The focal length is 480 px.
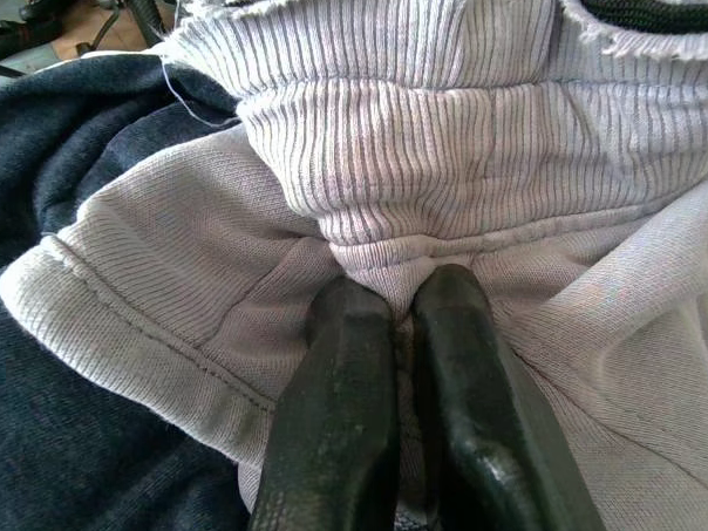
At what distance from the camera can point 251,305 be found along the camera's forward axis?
0.292 feet

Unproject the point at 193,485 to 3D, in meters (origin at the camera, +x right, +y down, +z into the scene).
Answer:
(-0.028, 0.039, 0.084)

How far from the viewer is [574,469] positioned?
0.06 meters

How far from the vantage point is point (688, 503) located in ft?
0.28

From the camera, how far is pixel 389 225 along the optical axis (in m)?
0.09

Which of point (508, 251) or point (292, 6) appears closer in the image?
point (292, 6)

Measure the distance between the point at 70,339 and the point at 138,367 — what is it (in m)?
0.01

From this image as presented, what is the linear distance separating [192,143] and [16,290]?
0.04m

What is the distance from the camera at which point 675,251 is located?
0.09m

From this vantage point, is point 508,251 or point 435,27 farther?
point 508,251

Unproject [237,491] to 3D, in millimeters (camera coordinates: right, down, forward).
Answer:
(-21, 40, 85)

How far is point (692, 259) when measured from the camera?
3.54 inches

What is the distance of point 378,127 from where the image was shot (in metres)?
0.07

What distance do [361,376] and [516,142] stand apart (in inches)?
2.08

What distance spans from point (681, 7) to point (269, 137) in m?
0.06

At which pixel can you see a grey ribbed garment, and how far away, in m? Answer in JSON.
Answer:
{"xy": [457, 182], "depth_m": 0.087}

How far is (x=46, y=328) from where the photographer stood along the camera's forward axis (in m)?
0.07
